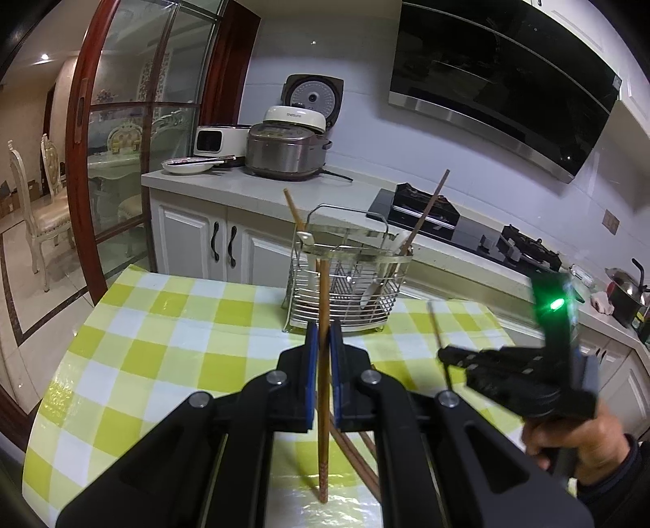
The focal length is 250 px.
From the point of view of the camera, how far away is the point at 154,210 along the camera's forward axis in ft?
2.423

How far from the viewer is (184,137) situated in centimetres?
94.5

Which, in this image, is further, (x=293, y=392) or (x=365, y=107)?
(x=365, y=107)

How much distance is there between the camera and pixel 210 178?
689 mm

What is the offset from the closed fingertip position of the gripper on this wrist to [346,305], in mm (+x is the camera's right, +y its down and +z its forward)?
(30, 16, 202)

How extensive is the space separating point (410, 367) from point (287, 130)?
2.396 feet

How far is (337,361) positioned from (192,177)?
31.11 inches

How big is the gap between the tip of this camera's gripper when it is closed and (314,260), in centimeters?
16.7

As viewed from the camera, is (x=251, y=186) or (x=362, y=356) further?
(x=251, y=186)

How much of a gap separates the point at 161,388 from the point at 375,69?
1.211 metres

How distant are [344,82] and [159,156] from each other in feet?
2.858

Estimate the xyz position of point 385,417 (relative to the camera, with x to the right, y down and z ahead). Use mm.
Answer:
(17, 43, 61)

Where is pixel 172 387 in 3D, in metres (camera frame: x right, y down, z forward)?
(-0.177, 0.140, 0.227)

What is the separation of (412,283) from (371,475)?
0.463 m

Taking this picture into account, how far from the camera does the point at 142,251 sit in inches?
37.54

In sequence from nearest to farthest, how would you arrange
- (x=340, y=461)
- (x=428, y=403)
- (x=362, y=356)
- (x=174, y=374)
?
1. (x=428, y=403)
2. (x=362, y=356)
3. (x=340, y=461)
4. (x=174, y=374)

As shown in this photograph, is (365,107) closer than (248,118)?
Yes

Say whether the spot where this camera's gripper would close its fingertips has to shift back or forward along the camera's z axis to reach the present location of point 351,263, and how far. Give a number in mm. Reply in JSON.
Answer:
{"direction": "forward", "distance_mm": 166}

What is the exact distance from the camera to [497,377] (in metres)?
0.139

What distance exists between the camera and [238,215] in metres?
0.634

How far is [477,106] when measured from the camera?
65.3 centimetres

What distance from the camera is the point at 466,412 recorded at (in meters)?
0.058

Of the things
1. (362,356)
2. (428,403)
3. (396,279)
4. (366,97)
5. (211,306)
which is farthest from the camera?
(366,97)

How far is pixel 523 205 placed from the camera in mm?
855

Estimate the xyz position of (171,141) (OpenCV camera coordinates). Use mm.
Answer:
(-695, -573, 875)

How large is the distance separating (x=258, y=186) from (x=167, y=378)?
1.862 ft

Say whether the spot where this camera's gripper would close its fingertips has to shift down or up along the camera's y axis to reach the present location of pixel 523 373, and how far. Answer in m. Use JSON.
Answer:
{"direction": "down", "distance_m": 0.044}
